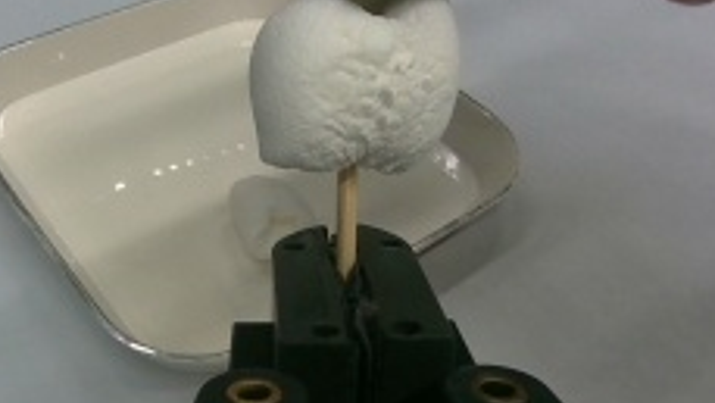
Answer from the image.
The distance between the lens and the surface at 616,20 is 34 cm.
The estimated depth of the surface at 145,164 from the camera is 23 cm.
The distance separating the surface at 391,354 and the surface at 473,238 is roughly 16 cm.
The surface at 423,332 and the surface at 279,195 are 15 cm apart.
